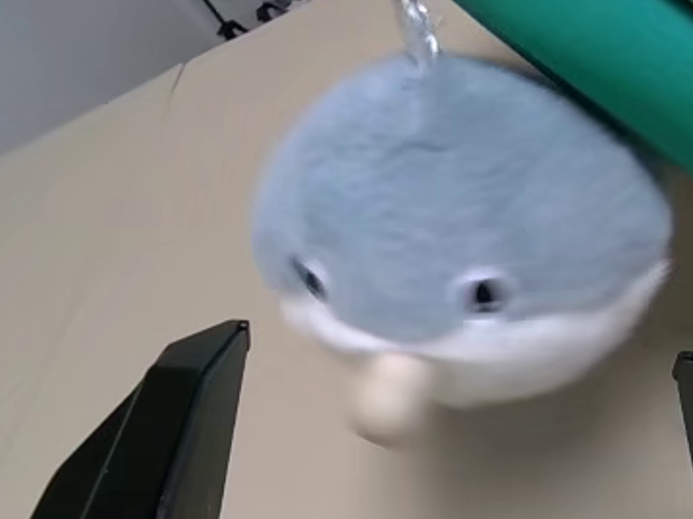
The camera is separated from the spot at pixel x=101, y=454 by 3.4 inches.
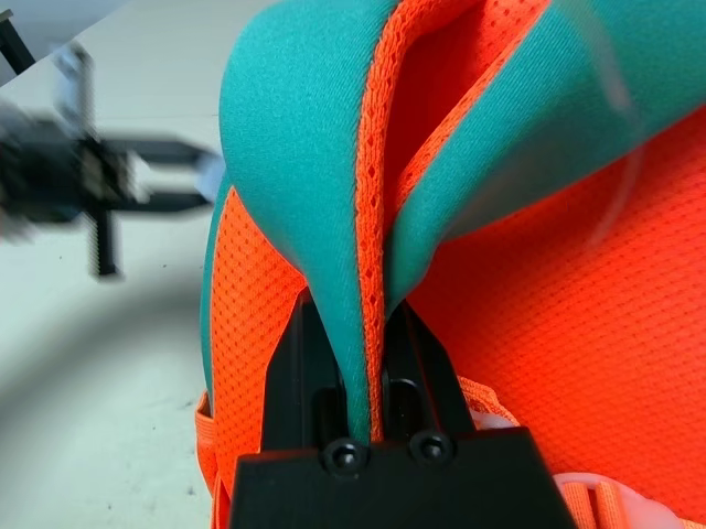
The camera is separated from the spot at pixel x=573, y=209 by 5.2 inches.
